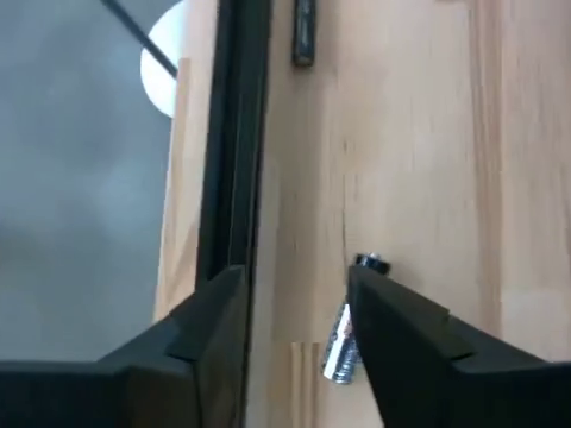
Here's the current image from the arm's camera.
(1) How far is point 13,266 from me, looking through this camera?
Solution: 115.4 cm.
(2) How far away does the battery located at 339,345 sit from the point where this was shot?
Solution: 15.4 cm.
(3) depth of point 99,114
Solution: 116.8 cm.
